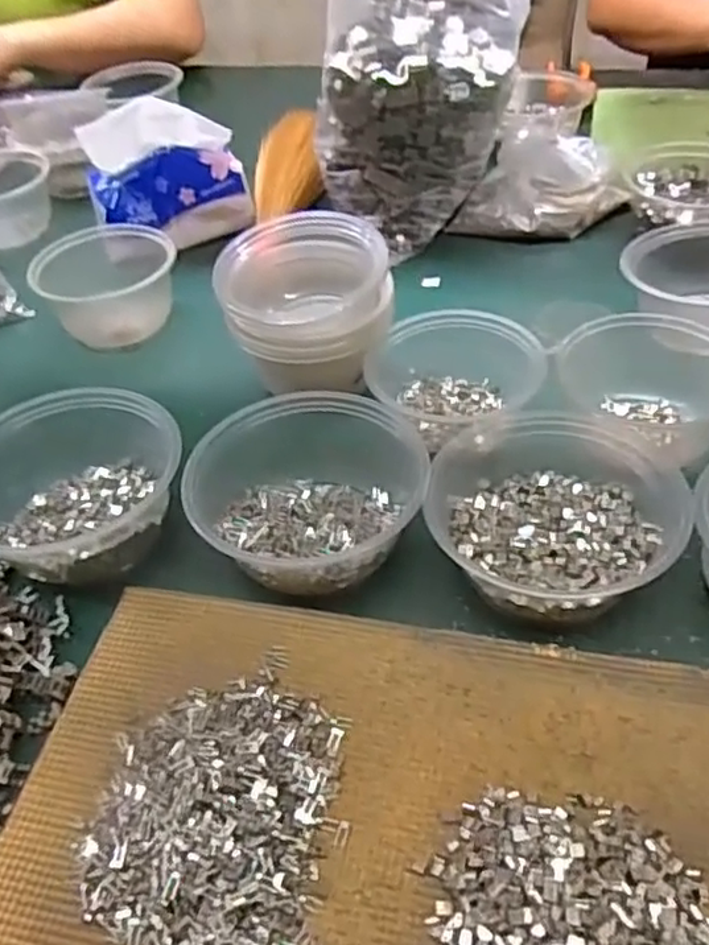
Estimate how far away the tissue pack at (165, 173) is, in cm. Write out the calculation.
Opposite edges: (139, 97), (189, 248)
True size ≈ 14.5 cm
Size in pixels = √((189 - 139)² + (248 - 97)²) = 159 px
Focal length ≈ 790 px
Distance = focal length · true size / size in pixels = 790 · 14.5 / 159 = 72.0 cm
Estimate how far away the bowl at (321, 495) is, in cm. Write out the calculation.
Opposite edges: (180, 493), (426, 493)
True size ≈ 14.5 cm
Size in pixels = 426 - 180 = 246 px
Distance = focal length · true size / size in pixels = 790 · 14.5 / 246 = 46.6 cm
